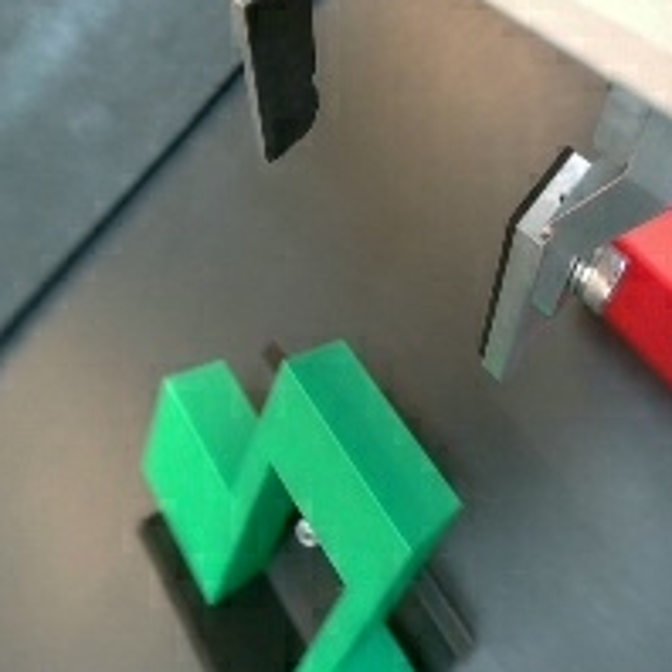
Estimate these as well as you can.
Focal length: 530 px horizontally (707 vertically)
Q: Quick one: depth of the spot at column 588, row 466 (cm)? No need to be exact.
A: 23 cm
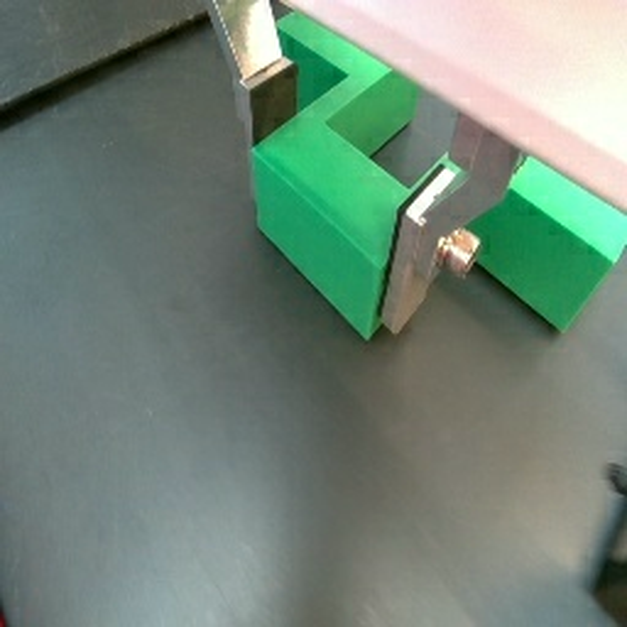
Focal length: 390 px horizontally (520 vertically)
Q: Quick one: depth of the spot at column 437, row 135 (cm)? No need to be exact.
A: 20 cm
